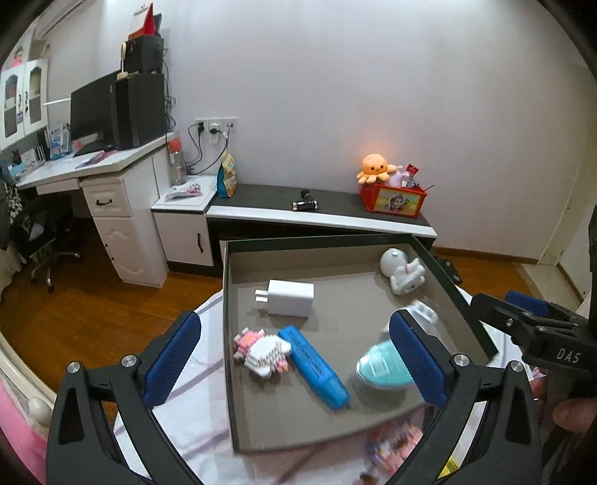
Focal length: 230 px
Q1. depth from camera for the point at [428, 99]
A rough figure will do.
A1. Roughly 37 inches.

Q2. The point at [333, 83] is how far from the camera? A rough figure will do.
A2. I'd estimate 38 inches.

Q3. The point at [266, 304] vs the point at [381, 144], which is nearer the lens?
A3. The point at [266, 304] is closest.

Q4. Identify whichever of the point at [372, 129] and the point at [249, 262] lies farther from the camera.
A4. The point at [372, 129], it's more distant.

Q5. What's the depth to the point at [455, 174]? A rough figure will do.
A5. It's roughly 48 inches from the lens.

Q6. Estimate the true distance between the point at [333, 83] and the point at [428, 99]. A rough figure will do.
A6. My estimate is 22 inches.

